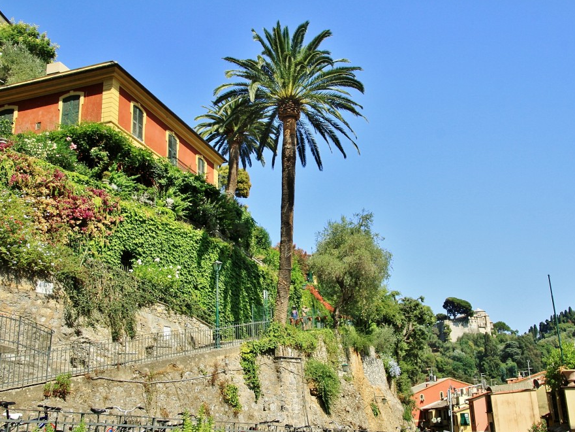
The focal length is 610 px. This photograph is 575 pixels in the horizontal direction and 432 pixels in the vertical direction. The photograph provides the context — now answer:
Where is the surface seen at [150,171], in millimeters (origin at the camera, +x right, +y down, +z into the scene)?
(-5774, -1872, 25793)

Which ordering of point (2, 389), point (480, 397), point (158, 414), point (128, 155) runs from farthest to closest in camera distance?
point (480, 397) → point (128, 155) → point (158, 414) → point (2, 389)

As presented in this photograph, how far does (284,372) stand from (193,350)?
3.50 m

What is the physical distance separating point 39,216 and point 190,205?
8.22 meters

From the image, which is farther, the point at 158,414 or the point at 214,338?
the point at 214,338

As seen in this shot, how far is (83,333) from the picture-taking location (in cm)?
1691

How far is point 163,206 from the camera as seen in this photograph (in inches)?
951

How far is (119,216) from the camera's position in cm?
2092

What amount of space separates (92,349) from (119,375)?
2.42m

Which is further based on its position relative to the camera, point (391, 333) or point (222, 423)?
point (391, 333)

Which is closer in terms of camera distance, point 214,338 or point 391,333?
point 214,338

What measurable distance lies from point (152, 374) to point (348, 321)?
19.5 metres

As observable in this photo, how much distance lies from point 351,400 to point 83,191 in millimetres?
13538

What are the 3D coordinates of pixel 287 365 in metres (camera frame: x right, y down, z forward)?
(0.00, 5.17, 21.16)

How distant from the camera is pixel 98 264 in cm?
1914

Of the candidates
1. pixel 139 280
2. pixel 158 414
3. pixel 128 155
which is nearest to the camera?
pixel 158 414

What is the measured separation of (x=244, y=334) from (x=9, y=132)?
12.4m

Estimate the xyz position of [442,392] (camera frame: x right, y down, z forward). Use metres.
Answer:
(19.31, 21.90, 75.25)

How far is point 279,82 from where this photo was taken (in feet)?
80.4

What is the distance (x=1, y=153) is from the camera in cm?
1922

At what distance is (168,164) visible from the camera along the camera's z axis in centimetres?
2637

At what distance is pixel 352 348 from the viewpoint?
28232mm

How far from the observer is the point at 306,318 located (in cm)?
2854
